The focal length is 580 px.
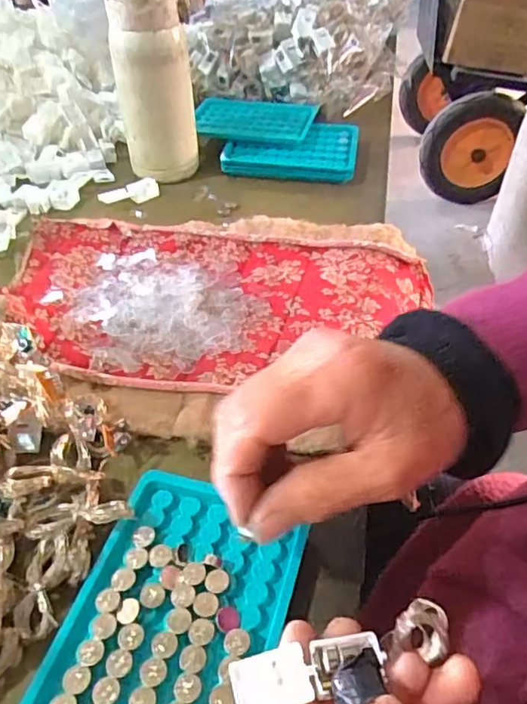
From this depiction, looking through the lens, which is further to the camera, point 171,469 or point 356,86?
point 356,86

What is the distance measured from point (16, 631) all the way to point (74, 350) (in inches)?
7.30

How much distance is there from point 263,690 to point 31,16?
0.727m

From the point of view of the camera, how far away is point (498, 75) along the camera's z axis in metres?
1.689

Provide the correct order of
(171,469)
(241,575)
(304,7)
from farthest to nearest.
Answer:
(304,7) > (171,469) > (241,575)

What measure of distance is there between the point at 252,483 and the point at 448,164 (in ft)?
5.709

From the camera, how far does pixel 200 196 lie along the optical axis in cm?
55.3

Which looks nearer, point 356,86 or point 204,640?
point 204,640

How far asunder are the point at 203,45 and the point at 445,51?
1204 millimetres

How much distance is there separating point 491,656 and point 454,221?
5.478 feet

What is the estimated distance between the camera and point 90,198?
546 millimetres

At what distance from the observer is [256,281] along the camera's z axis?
444 mm

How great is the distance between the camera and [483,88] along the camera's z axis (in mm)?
1697

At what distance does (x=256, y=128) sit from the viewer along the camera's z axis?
60.9 cm

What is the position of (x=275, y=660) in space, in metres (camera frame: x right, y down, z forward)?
(0.004, 0.112, 0.205)

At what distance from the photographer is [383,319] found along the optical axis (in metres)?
0.414

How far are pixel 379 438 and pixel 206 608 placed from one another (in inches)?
4.41

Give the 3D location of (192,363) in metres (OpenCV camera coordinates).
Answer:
(-0.047, 0.008, 0.383)

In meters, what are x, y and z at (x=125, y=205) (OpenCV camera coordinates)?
(-0.128, -0.136, 0.542)

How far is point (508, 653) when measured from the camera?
321mm

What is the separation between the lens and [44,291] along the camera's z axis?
43.1cm

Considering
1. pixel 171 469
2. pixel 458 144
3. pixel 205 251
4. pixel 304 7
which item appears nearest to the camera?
pixel 171 469

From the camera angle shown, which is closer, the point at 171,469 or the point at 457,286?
the point at 171,469
